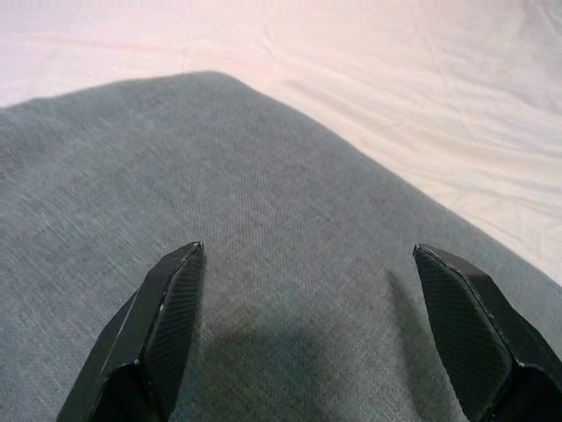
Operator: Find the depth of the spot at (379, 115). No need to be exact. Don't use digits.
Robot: three hundred ninety-seven millimetres
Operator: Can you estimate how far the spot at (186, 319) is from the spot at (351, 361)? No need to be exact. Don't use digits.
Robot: fifty-four millimetres
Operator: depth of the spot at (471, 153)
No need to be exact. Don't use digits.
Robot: three hundred sixty-eight millimetres
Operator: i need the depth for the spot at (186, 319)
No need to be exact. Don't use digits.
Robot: eighty-nine millimetres
